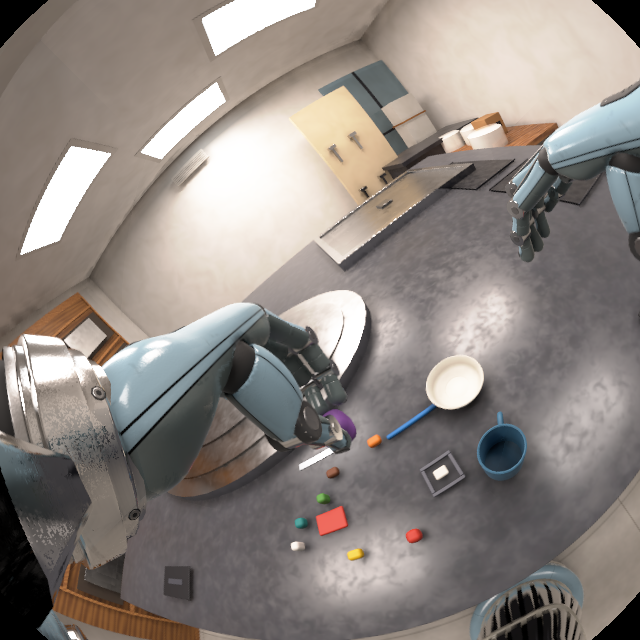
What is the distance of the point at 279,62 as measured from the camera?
6.478ft

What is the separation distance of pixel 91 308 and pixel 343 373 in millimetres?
3431

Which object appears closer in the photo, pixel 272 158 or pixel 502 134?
pixel 502 134

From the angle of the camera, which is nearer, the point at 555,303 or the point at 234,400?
the point at 234,400

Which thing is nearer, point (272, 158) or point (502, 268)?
point (502, 268)

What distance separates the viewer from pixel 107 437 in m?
0.04

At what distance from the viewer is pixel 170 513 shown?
30.87 inches

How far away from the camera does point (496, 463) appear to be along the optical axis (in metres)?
0.33

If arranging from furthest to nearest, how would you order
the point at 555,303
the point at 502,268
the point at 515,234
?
the point at 502,268, the point at 555,303, the point at 515,234

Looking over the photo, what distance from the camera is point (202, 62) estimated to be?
1194 mm

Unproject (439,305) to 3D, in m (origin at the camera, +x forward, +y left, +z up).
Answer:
(0.722, -0.370, 0.045)

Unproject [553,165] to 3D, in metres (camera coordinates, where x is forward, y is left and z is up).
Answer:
(0.081, -0.134, 0.089)

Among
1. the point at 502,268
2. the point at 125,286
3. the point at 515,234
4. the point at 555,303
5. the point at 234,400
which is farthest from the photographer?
the point at 125,286

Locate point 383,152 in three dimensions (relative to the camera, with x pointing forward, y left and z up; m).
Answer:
(2.673, -0.811, 2.139)

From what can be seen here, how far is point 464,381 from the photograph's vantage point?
1.633 feet

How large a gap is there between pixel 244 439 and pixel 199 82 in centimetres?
293.3

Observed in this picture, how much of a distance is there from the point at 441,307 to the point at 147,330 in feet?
14.94

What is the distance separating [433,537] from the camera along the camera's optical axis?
30.6cm

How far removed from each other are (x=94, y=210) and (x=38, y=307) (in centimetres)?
158.3

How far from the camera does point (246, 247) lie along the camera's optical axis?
3506mm

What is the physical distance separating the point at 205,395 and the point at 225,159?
150.37 inches

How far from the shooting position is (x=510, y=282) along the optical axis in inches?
22.72

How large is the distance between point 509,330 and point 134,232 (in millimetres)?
4373
